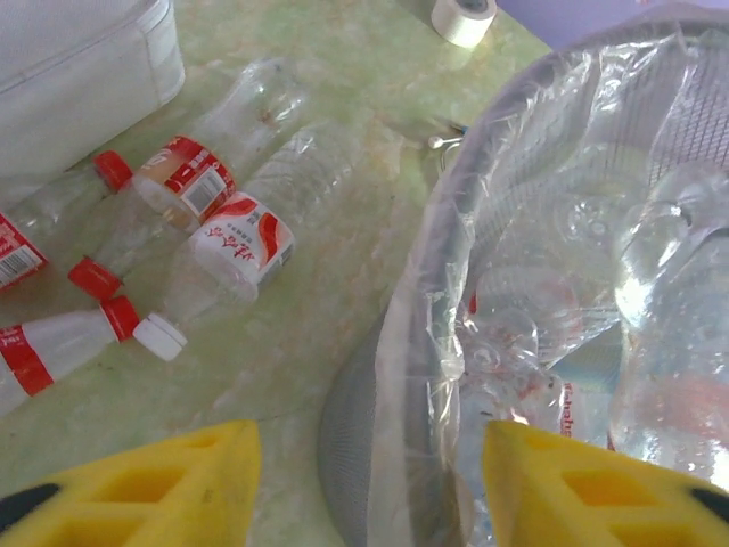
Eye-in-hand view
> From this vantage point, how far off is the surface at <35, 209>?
That's 293 mm.
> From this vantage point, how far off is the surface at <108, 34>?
That's 309 mm.
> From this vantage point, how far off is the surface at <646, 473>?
That's 67 mm.
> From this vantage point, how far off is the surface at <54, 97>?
That's 300 mm.
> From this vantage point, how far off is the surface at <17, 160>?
That's 310 mm.
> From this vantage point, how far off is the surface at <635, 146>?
That's 151 mm.
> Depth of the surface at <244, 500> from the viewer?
Its depth is about 83 mm.
